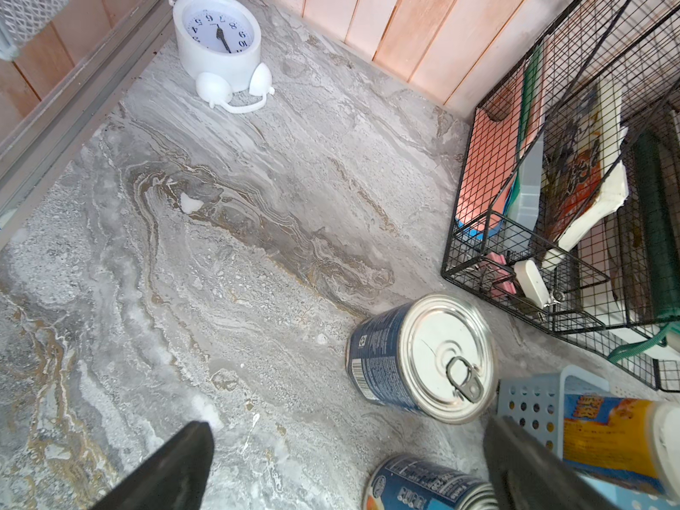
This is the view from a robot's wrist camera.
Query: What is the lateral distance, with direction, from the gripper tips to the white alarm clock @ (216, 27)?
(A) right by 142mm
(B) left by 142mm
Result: B
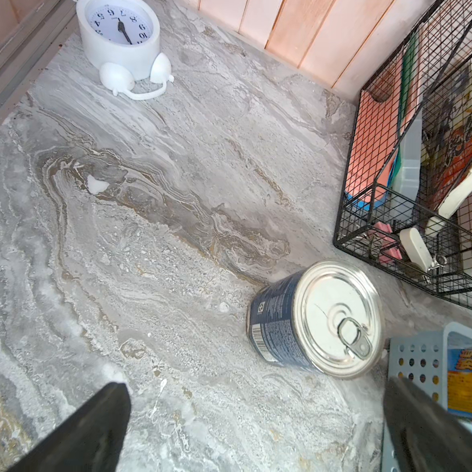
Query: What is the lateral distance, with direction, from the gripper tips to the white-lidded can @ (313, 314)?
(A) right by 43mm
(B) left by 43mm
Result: A
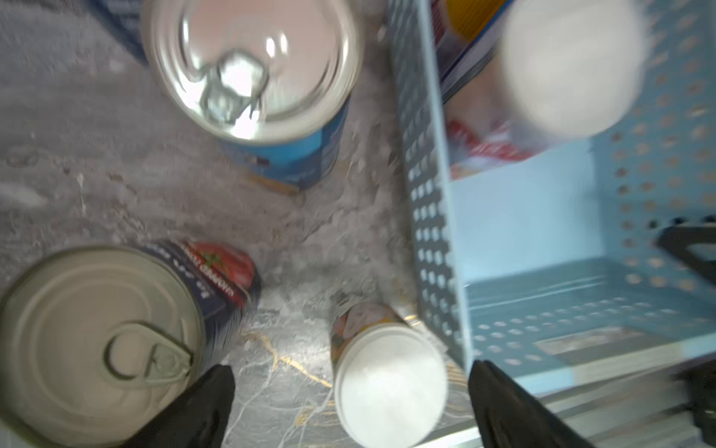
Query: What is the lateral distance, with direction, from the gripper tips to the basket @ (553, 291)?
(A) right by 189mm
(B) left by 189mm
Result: A
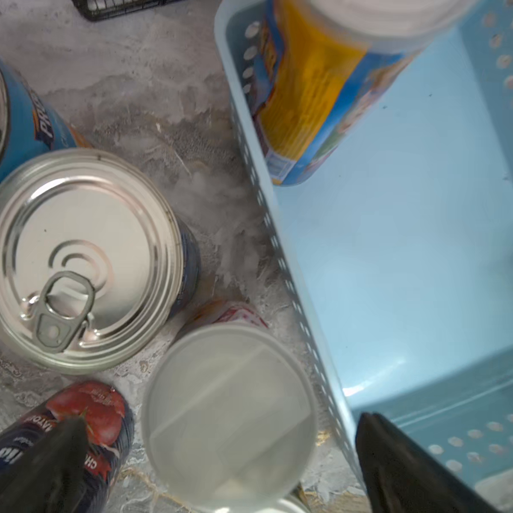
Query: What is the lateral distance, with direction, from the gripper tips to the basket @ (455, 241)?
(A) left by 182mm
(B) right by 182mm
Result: B
